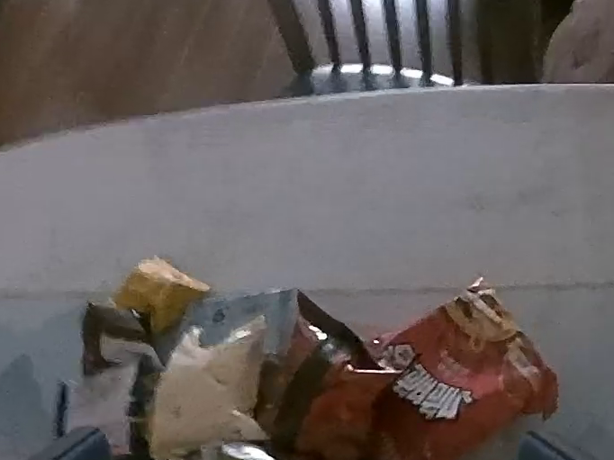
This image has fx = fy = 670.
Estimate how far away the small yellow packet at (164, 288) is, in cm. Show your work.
True size: about 3.7 cm
Endpoints: (147, 315), (177, 269)
Size in the image = sqrt((177 - 147)^2 + (315 - 269)^2) = 55 px
Depth = focal length * true size / size in the image = 670 * 3.7 / 55 = 45.1 cm
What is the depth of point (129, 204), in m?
0.525
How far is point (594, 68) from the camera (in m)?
0.683
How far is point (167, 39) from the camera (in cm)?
208.2
